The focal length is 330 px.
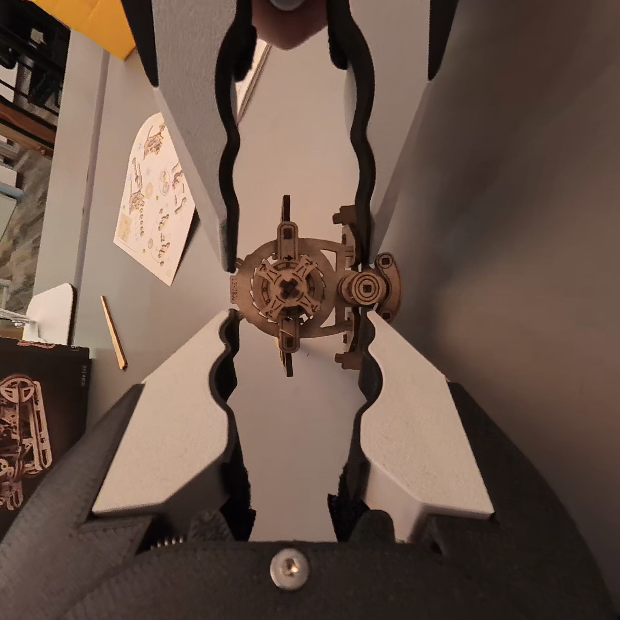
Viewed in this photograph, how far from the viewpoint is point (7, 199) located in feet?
11.036

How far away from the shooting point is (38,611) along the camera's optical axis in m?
0.044

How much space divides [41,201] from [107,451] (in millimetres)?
3874

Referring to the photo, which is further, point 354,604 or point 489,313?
point 489,313

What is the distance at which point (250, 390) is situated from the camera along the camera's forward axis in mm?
219

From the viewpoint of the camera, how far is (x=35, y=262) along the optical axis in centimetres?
278.6

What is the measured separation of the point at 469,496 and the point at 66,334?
1.558 feet

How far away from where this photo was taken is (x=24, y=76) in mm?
3938

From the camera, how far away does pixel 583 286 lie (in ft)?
0.444

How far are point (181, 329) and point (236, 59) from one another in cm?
20.4

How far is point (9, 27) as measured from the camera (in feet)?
5.856

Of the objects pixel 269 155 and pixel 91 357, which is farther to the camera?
pixel 91 357

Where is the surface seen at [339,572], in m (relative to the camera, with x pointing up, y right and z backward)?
(-0.040, 0.004, -0.046)

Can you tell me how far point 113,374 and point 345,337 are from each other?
0.279 metres

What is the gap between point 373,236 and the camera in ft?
0.444

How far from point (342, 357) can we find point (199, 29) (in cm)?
12.5

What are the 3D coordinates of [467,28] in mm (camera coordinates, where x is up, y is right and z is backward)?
(145, 82, -190)

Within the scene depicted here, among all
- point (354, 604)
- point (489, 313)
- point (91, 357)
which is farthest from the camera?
point (91, 357)

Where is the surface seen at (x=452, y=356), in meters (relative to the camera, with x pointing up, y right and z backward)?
(-0.023, 0.067, -0.155)

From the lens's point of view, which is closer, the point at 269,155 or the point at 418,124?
the point at 418,124

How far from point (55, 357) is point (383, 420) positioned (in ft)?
1.229

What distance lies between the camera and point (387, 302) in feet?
0.475

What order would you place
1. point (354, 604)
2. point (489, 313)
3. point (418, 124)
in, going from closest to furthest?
point (354, 604), point (418, 124), point (489, 313)
